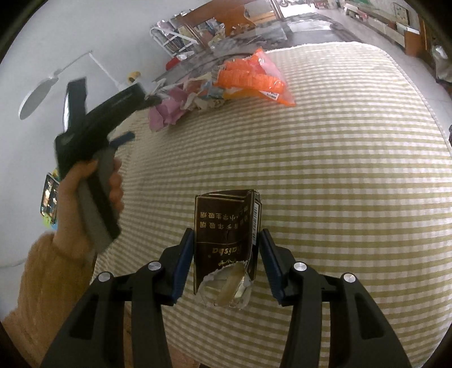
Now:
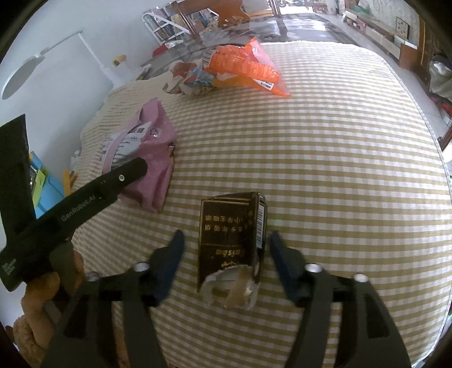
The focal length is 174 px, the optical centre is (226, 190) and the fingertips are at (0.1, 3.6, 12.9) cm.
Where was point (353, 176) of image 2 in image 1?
[361, 176]
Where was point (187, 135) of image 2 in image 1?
[201, 149]
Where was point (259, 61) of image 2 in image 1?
[265, 72]
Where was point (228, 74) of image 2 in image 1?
[236, 88]
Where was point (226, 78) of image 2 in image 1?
[234, 91]
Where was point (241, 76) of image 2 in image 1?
[248, 88]
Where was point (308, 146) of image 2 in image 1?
[318, 151]
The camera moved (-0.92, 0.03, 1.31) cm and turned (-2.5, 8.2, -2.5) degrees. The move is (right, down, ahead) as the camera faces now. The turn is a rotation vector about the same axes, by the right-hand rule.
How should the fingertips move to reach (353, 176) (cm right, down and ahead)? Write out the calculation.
In image 1: (361, 176)
Lens distortion: too large to triangulate
Estimated depth ~ 11.8 cm
Right of the camera ~ 10.8 cm
Down from the camera ~ -1.2 cm
From the fingertips = (right, down, depth) - fingertips = (10.8, -1.2, 11.8) - (0.1, 3.6, 12.9) = (10.7, -4.8, -1.1) cm
Would the fingertips close on that exact spot? no
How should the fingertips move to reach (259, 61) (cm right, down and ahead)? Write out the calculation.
In image 1: (265, 72)
Lens distortion: too large to triangulate
Estimated depth ~ 18.0 cm
Right of the camera ~ 4.3 cm
Down from the camera ~ -16.9 cm
From the fingertips = (right, down, depth) - fingertips = (4.3, -16.9, 18.0) - (0.1, 3.6, 12.9) = (4.2, -20.5, 5.1) cm
Would the fingertips close on that exact spot? no
